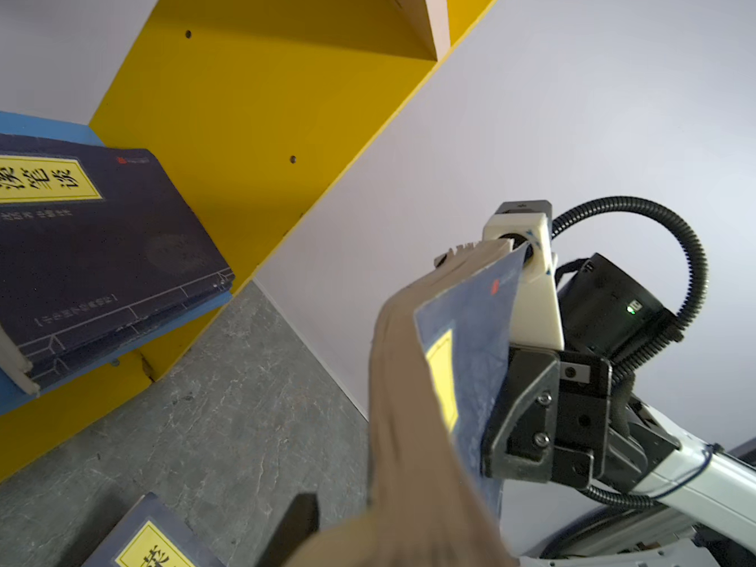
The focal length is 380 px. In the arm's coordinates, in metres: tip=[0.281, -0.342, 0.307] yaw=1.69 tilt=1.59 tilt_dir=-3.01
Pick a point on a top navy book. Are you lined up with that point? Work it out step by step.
Top navy book: pixel (67, 229)
Where the gripper would land if lowered vertically: below the image
Error right in the image ≈ -0.150 m
Error up in the image ≈ 0.168 m
Image right, in the arm's axes = (cos(yaw), sin(yaw)) = (cos(1.69), sin(1.69)) = (-0.119, 0.993)
Image up, in the arm's axes = (-sin(yaw), cos(yaw)) = (-0.993, -0.119)
Move = error right × image right + error up × image up = -0.150 × (-0.119, 0.993) + 0.168 × (-0.993, -0.119) = (-0.149, -0.169) m
New position = tip + move = (0.281, -0.342) + (-0.149, -0.169) = (0.132, -0.511) m
Length of the move = √((-0.149)² + (-0.169)²) = 0.225 m
Lined up (within 0.02 m)? 0.225 ≥ 0.02, so no
